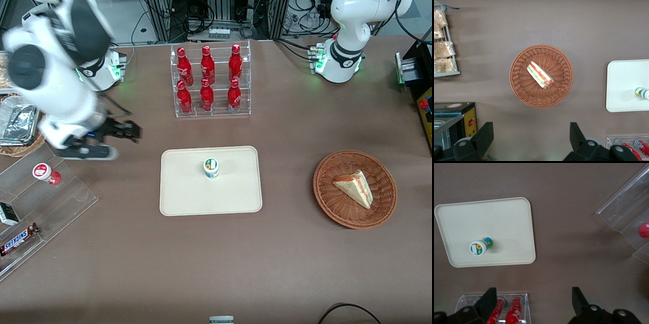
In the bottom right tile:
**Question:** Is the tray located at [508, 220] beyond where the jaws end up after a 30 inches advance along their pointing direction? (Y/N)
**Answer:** N

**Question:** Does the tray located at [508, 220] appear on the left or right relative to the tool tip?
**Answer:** Left

